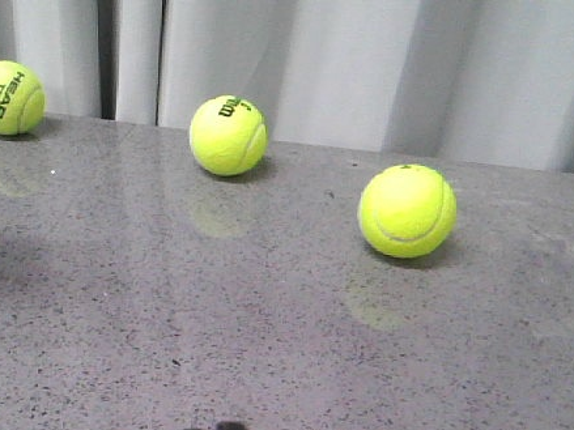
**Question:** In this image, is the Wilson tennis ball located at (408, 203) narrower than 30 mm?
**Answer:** no

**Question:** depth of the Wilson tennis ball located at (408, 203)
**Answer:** Its depth is about 442 mm.

